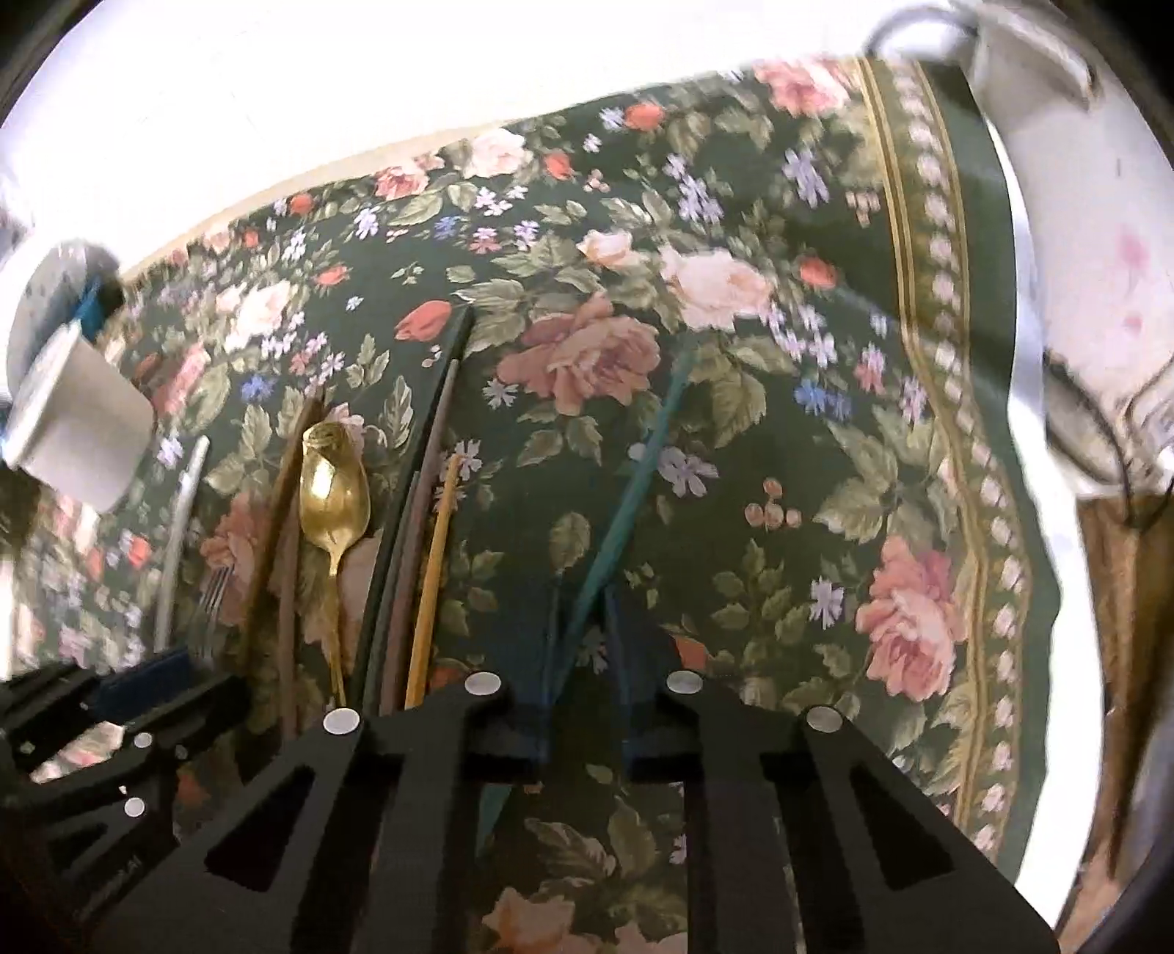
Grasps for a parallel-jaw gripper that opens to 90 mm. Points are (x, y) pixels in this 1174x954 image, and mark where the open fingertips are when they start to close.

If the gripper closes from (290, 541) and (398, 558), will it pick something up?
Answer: No

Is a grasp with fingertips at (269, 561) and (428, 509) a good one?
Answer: No

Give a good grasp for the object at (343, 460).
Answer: [[292, 492], [398, 486]]

